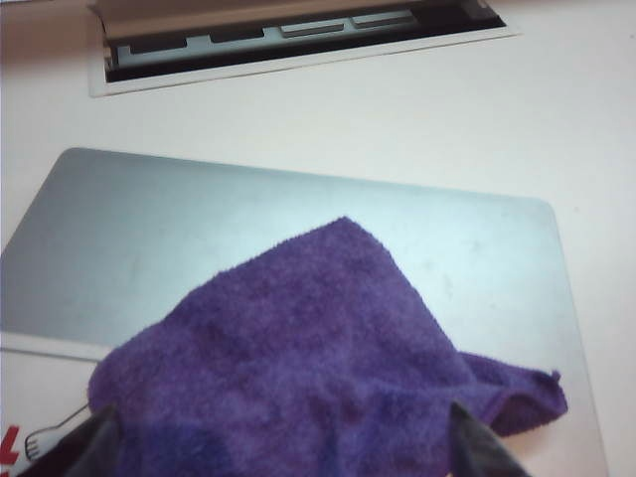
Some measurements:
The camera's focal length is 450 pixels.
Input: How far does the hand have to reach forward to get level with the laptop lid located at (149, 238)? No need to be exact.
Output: It's 17 centimetres.
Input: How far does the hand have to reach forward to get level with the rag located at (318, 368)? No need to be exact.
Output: It's 7 centimetres.
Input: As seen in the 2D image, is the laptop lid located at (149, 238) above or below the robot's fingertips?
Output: The laptop lid located at (149, 238) appears above the robot's fingertips in the 2D image.
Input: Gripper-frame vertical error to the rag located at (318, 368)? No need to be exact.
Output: The up/down move of the end effector in its own frame that lines it up with the rag located at (318, 368) is 5 centimetres down.
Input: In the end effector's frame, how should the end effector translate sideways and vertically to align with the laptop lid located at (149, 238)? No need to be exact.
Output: Move 10 centimetres to the left and 5 centimetres down.
